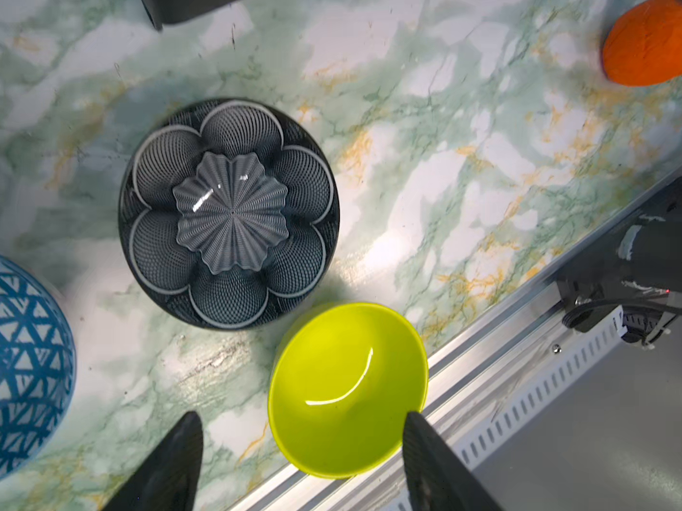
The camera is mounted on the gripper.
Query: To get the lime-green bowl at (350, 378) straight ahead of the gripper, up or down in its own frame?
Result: Down.
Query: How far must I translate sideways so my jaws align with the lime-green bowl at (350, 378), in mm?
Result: Right by 43 mm.
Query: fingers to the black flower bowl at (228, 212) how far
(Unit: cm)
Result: Approx. 14.5 cm.
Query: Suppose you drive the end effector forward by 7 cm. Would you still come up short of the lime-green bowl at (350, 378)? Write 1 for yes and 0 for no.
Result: 1
